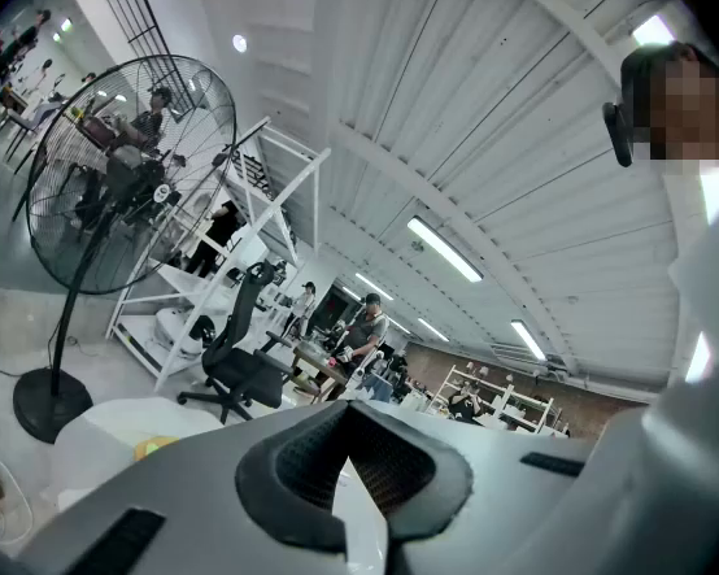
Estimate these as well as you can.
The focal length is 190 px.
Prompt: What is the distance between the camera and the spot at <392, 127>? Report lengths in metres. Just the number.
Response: 1.984

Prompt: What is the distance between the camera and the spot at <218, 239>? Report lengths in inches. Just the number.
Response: 110.6

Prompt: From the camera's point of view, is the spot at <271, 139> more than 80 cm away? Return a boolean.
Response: True

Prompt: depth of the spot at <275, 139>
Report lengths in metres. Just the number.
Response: 1.416

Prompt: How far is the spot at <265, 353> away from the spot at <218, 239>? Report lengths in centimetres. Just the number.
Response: 271.1

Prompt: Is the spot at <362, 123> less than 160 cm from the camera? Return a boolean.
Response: False

